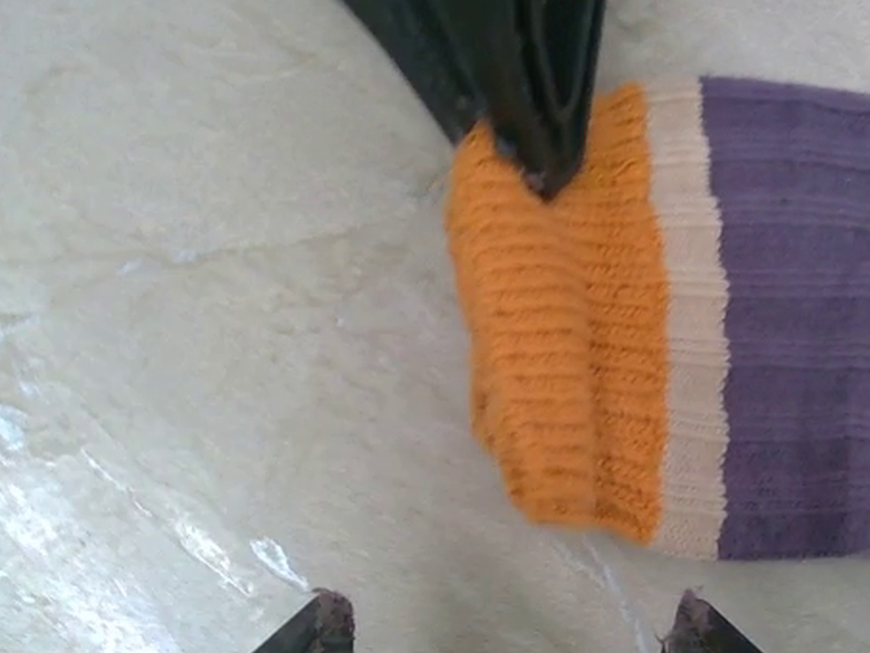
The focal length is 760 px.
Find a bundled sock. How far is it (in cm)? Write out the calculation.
Position in the image: (811, 321)
Opposite edges: (780, 557), (796, 87)
Size in the image = sqrt((796 - 780)**2 + (557 - 87)**2) = 470 px
True size ~ 9.1 cm
Depth = focal length * true size / size in the image = 760 * 9.1 / 470 = 14.7 cm
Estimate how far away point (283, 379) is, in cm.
13.6
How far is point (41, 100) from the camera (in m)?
0.144
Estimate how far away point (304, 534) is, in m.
0.131
